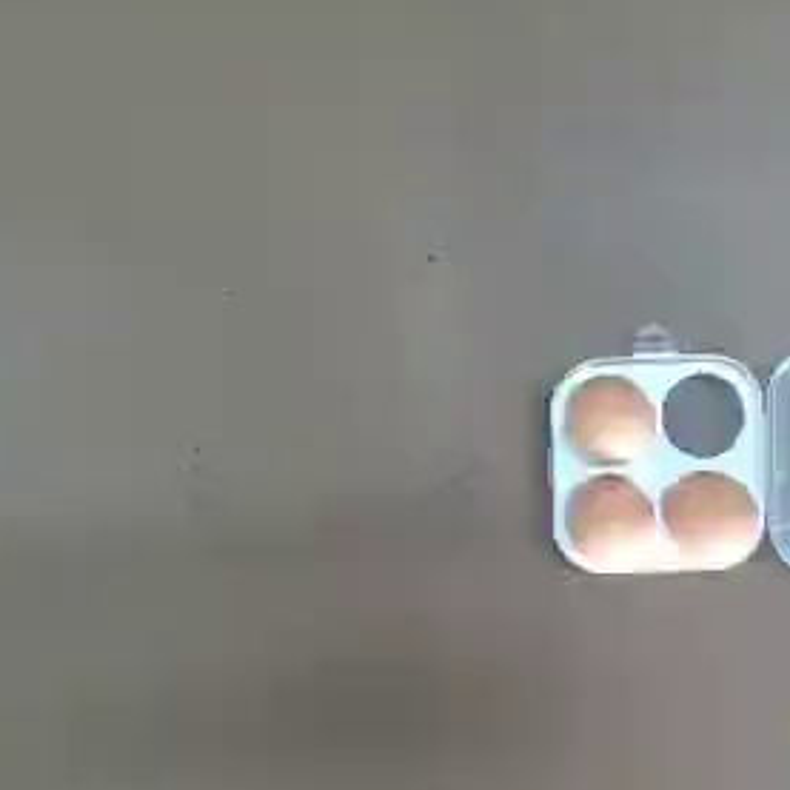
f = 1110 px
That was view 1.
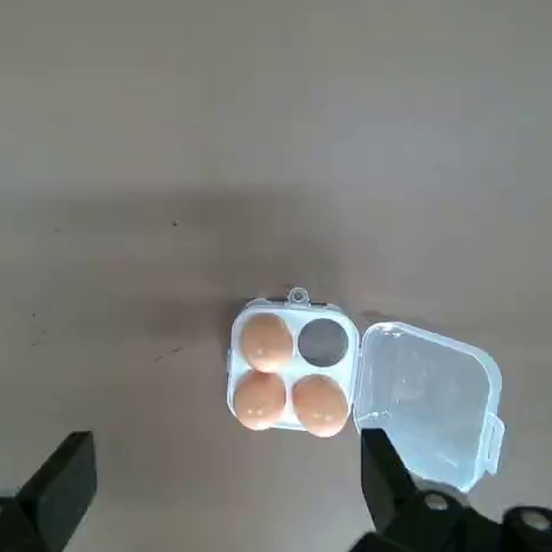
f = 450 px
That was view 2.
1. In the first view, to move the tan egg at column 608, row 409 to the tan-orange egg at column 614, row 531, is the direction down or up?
Down.
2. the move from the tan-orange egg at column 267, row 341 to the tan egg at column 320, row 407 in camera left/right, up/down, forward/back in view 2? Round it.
Right: 4 cm, down: 5 cm, forward: 1 cm.
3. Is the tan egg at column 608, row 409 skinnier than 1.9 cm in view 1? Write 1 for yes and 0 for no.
0
